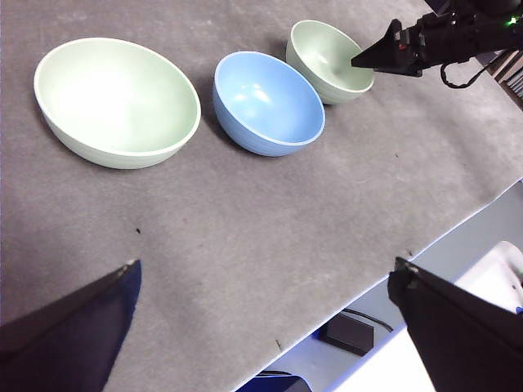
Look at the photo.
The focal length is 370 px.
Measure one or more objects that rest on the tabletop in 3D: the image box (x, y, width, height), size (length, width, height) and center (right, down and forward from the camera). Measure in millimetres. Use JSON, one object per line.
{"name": "light green bowl", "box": [34, 38, 167, 131], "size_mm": [134, 132, 57], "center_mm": [-132, -77, 352]}

